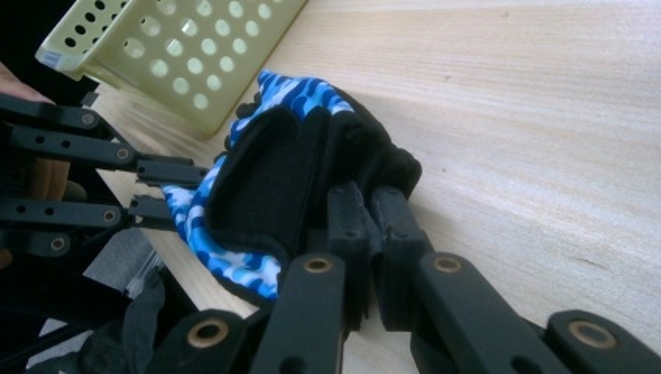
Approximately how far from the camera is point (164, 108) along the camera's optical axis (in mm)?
212

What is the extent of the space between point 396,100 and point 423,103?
0.046 ft

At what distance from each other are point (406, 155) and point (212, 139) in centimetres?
16.8

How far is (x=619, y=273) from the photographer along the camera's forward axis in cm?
9.0

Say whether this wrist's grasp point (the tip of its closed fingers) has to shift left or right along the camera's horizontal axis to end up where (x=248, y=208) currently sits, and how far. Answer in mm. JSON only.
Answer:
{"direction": "left", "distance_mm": 35}

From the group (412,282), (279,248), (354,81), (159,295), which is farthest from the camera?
(159,295)

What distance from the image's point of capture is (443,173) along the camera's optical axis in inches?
5.17

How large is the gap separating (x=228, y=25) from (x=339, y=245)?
0.19 meters

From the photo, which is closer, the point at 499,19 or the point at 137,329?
the point at 499,19

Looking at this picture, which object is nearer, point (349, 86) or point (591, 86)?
point (591, 86)

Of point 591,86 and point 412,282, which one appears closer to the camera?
point 412,282

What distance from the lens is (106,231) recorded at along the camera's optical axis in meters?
0.16

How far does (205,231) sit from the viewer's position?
11.0 centimetres

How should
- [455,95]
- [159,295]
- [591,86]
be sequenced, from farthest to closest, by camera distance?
[159,295] > [455,95] > [591,86]

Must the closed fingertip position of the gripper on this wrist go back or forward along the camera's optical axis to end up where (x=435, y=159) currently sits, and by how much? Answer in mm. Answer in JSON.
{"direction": "forward", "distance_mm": 23}

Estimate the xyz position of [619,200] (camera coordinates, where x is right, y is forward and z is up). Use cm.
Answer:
(8.4, 9.8, -0.4)

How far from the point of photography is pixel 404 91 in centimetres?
16.1

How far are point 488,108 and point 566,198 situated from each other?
0.05 m

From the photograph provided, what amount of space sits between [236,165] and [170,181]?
6.1 cm

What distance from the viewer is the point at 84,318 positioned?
0.46 metres

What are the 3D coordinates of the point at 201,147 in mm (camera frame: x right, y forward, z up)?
(-89, 236, 28)

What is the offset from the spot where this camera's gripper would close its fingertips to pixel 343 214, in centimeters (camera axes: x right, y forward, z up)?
(-0.5, -2.9, 0.0)

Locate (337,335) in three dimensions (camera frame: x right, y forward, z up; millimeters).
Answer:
(1, 51, -22)

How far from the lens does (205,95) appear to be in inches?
8.54

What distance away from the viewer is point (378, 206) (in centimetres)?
9.0

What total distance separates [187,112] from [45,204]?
9.3 centimetres

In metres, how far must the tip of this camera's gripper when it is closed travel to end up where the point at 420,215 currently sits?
0.03
